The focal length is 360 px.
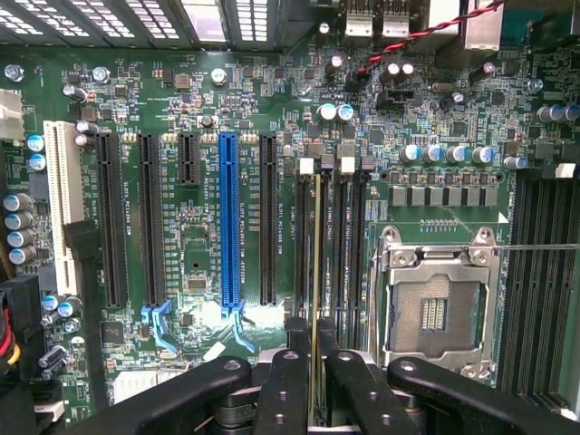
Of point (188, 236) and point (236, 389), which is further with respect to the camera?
point (188, 236)

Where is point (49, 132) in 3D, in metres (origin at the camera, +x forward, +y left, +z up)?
(0.169, 0.115, 0.043)

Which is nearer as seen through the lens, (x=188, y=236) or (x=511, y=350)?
(x=188, y=236)

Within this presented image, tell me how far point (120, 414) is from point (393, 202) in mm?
160

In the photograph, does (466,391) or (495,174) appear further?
(495,174)

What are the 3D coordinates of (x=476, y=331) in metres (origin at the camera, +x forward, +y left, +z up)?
(0.212, -0.112, -0.066)

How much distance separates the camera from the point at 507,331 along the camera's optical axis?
0.215 meters

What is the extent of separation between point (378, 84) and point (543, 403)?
8.38 inches

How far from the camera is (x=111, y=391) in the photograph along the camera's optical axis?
0.670 ft

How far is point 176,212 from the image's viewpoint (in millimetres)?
193

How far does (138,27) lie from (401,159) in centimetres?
14.4

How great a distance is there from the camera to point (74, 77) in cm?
18.0

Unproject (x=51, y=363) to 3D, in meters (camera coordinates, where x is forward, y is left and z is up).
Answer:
(0.192, 0.130, -0.077)

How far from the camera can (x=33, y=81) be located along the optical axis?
179 mm

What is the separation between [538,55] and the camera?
195 mm

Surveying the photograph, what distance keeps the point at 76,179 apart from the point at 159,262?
0.059 m

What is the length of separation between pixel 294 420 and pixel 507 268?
0.619ft

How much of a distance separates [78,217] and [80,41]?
86 mm

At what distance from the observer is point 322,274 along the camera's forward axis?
0.658ft

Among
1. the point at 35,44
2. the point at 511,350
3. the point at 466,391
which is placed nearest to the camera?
the point at 466,391

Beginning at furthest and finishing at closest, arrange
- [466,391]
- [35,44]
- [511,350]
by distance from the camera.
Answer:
[511,350] > [35,44] > [466,391]

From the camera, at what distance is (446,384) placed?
0.093 m

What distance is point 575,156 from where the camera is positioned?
0.660 feet
